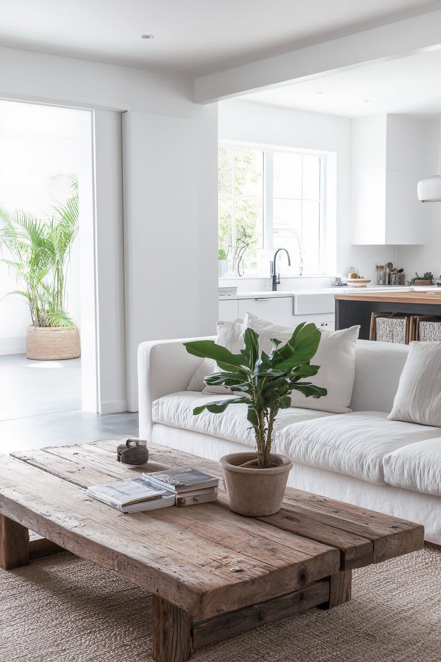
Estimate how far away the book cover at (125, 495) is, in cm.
219.5
